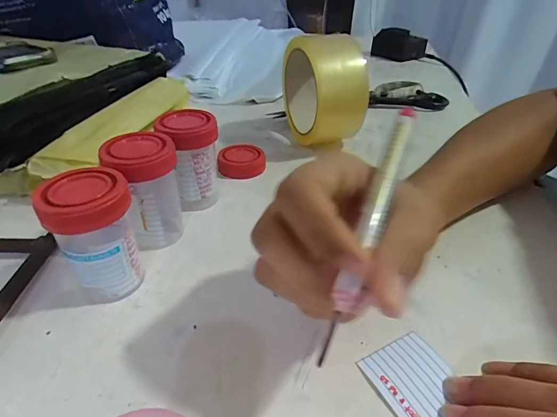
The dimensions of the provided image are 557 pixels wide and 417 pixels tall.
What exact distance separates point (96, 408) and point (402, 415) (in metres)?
0.134

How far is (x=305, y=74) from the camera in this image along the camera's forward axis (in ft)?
1.204

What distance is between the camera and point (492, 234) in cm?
26.3

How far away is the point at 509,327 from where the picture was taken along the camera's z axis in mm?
195

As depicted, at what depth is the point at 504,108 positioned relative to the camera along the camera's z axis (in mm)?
308

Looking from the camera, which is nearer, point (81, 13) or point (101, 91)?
point (101, 91)

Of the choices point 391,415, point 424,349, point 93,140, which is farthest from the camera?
point 93,140

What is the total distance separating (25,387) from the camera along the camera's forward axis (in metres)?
0.164

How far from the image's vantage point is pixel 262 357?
17.8 centimetres

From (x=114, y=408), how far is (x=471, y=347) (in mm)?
174

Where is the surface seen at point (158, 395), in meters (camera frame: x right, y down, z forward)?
(-0.054, 0.085, 0.161)

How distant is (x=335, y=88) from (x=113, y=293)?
249 millimetres

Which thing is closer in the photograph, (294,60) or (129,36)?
(294,60)

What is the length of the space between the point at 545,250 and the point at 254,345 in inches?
8.42

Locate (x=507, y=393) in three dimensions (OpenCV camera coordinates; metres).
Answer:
(0.092, 0.074, 0.142)

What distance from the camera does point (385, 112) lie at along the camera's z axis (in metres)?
0.459

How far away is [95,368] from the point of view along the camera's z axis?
17.3 centimetres

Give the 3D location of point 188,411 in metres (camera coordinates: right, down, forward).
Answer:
(-0.040, 0.089, 0.156)

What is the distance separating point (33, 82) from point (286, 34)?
553 millimetres

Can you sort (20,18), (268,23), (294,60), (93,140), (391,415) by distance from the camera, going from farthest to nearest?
(268,23) → (20,18) → (294,60) → (93,140) → (391,415)

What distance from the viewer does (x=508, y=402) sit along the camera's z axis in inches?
5.48
